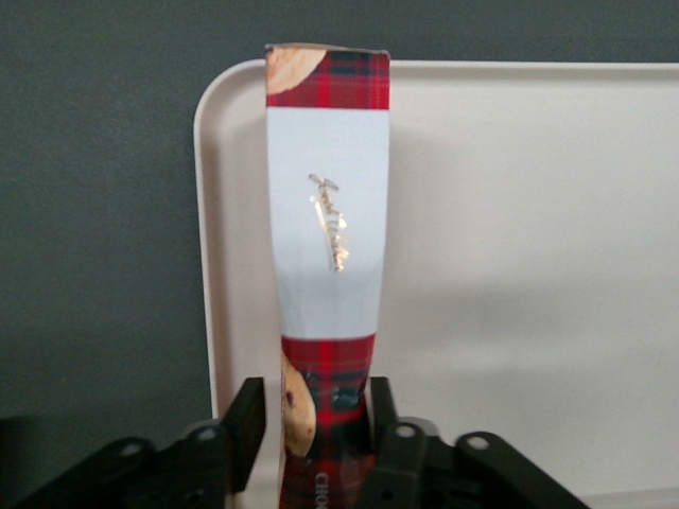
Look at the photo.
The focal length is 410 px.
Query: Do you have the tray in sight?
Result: yes
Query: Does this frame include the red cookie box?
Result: yes
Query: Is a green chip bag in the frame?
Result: no
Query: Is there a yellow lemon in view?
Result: no
